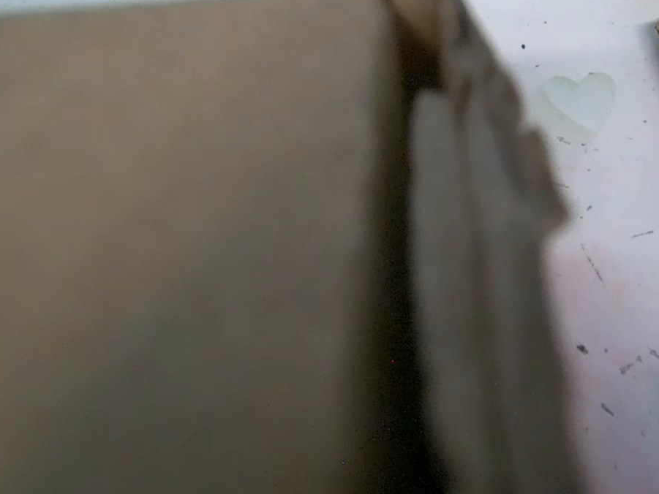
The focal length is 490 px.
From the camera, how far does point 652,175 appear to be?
17.9 centimetres

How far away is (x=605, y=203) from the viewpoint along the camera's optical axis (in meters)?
0.18

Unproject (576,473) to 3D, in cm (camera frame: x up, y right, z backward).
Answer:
(-6.8, 7.8, -14.8)

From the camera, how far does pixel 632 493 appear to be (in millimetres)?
140

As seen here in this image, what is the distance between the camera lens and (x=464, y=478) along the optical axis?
15.8 centimetres

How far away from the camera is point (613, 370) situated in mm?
155

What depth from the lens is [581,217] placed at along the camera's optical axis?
18.1cm

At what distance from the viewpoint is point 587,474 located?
5.76 inches

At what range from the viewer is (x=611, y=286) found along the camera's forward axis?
0.548 ft

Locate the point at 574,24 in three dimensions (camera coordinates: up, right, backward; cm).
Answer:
(10.7, 12.3, -22.4)

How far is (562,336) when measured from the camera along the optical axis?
16.5 cm
